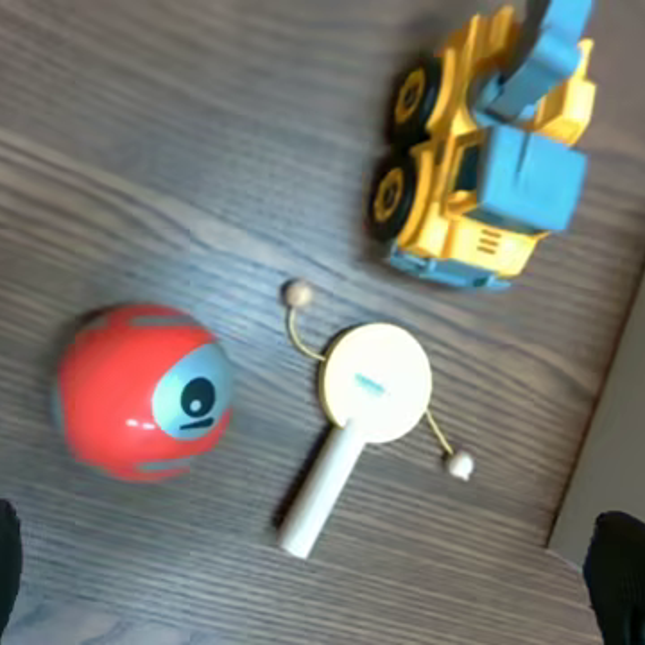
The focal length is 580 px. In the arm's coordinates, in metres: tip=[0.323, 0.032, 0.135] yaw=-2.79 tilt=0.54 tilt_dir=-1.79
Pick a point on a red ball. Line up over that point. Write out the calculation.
Red ball: pixel (144, 369)
Spot straight below the gripper: (212, 427)
Offset right in the picture ≈ -0.022 m
Offset up in the picture ≈ 0.019 m
Picture right, in the arm's axes = (cos(yaw), sin(yaw)) = (cos(-2.79), sin(-2.79)) = (-0.939, -0.344)
Picture up, in the arm's axes = (-sin(yaw), cos(yaw)) = (0.344, -0.939)
Move = offset right * picture right + offset up * picture up = -0.022 * (-0.939, -0.344) + 0.019 * (0.344, -0.939) = (0.027, -0.010) m
Target = tip + move = (0.323, 0.032) + (0.027, -0.010) = (0.350, 0.022) m
Distance to move = sqrt(0.027^2 + (-0.010)^2) = 0.029 m
Lined up before the move (within 0.02 m)? 0.029 >= 0.02, so no
